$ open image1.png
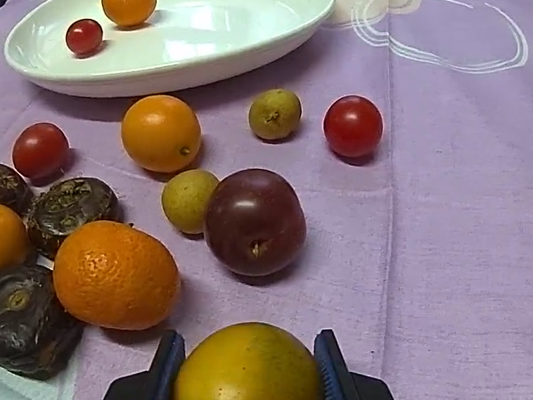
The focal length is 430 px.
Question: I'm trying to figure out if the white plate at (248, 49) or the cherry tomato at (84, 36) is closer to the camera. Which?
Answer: white plate

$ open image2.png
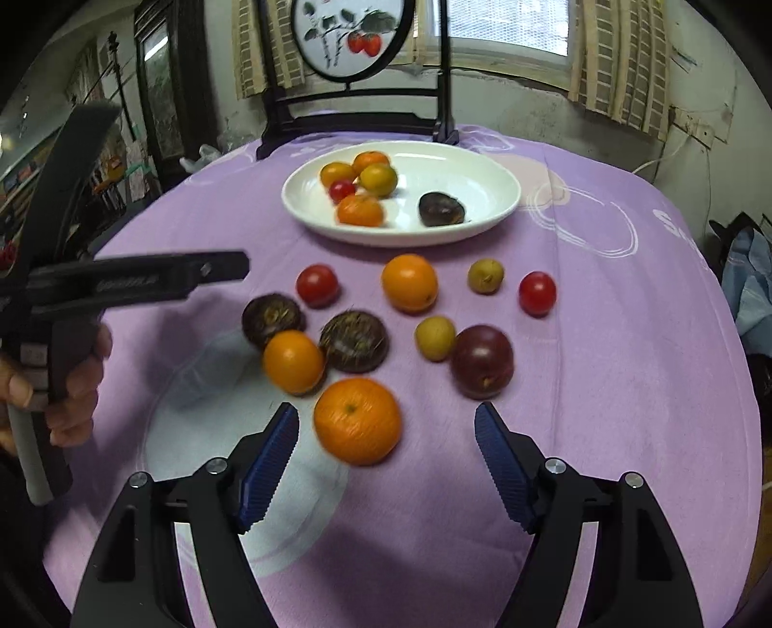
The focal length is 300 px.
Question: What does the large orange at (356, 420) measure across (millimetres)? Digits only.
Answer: 45

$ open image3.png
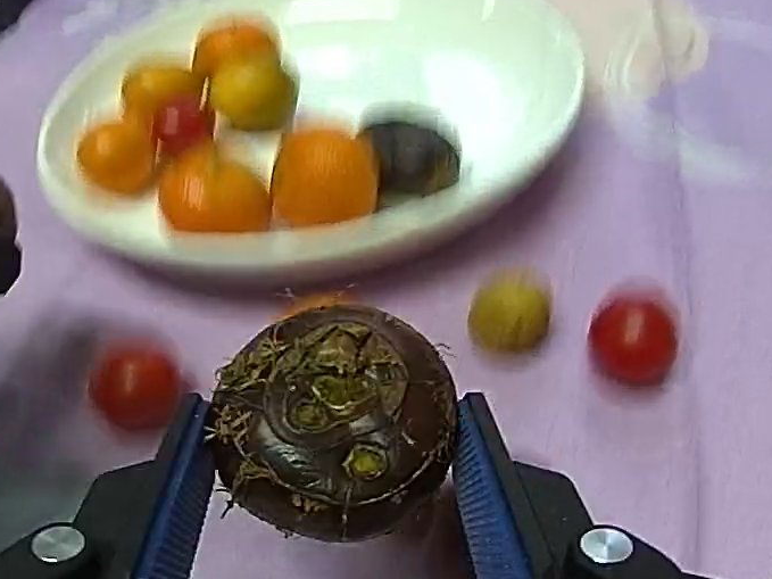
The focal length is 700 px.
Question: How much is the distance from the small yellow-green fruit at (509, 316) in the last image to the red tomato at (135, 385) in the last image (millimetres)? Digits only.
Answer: 119

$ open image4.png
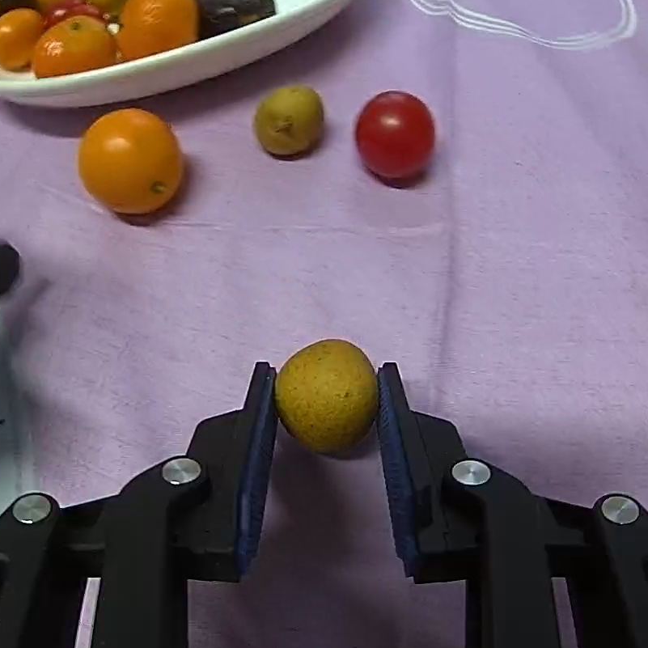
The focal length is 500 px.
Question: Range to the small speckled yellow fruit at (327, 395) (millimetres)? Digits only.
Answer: 106

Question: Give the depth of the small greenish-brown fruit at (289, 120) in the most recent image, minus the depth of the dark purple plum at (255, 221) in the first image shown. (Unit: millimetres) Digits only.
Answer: 25

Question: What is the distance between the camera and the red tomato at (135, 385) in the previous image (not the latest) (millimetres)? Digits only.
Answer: 211

